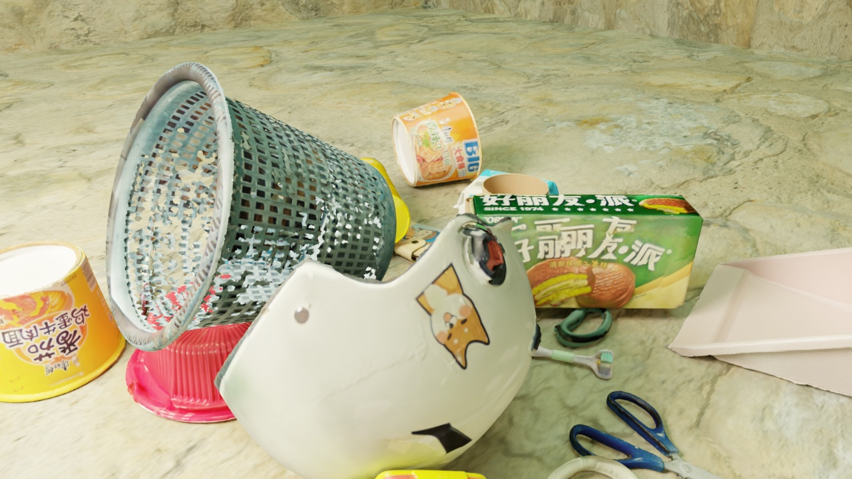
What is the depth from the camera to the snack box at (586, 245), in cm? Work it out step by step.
Edge pixels: (477, 216), (701, 217)
True size across the line of sight ~ 24.7 cm
Size in pixels = sqrt((701 - 477)**2 + (217 - 216)**2) = 224 px
Focal length ~ 610 px
Distance from the camera = focal length * true size / size in pixels = 610 * 24.7 / 224 = 67.3 cm
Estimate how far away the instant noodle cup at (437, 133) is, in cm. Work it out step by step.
Edge pixels: (450, 92), (471, 179)
True size across the line of sight ~ 14.7 cm
Size in pixels = sqrt((471 - 450)**2 + (179 - 92)**2) = 89 px
Distance from the camera = focal length * true size / size in pixels = 610 * 14.7 / 89 = 100.8 cm
